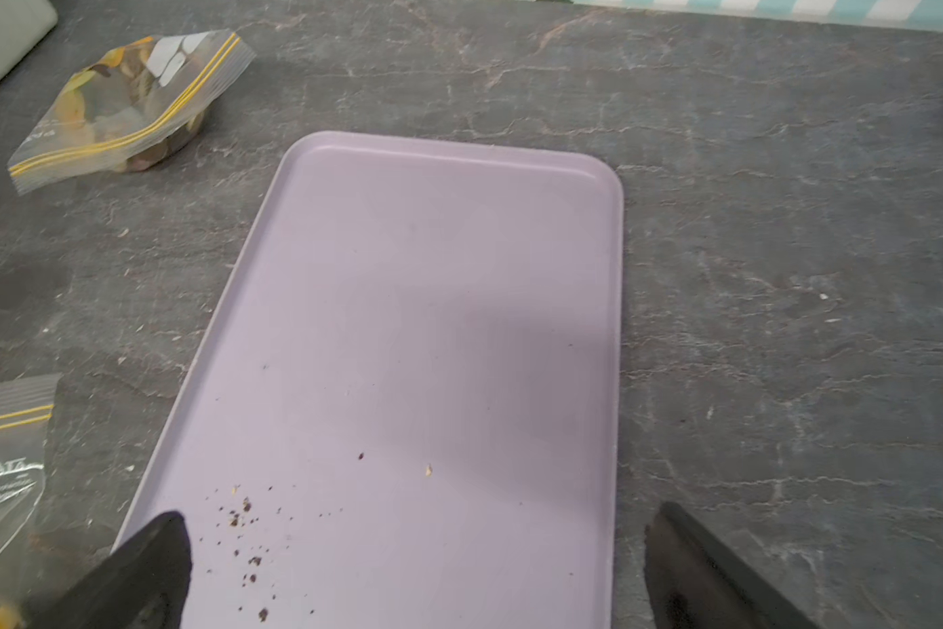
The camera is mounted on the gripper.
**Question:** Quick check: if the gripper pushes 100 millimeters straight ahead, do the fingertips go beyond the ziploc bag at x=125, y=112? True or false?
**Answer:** False

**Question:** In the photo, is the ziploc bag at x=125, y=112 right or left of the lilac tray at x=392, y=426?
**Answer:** Left

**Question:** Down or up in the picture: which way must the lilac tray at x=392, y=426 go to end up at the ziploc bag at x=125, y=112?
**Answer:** Up

